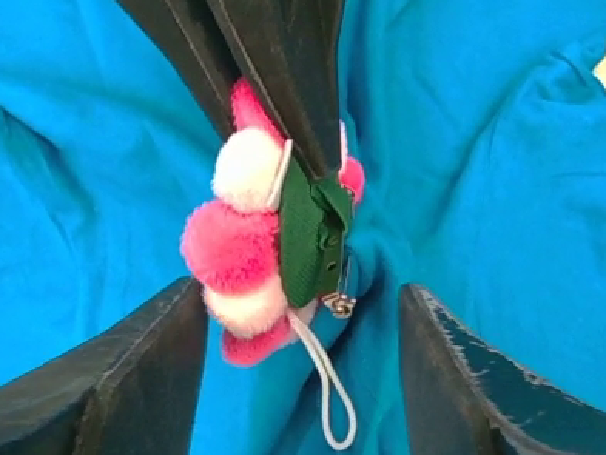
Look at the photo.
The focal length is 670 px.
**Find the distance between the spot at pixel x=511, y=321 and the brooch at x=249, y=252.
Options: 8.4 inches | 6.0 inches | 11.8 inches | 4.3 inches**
6.0 inches

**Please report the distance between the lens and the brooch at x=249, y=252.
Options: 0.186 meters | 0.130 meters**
0.130 meters

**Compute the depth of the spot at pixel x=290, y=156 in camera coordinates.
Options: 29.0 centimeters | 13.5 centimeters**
13.5 centimeters

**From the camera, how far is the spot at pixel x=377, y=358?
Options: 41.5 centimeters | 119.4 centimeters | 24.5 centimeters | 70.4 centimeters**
24.5 centimeters

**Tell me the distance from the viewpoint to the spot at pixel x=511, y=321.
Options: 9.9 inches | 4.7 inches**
9.9 inches

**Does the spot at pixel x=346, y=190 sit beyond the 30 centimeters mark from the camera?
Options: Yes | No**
No

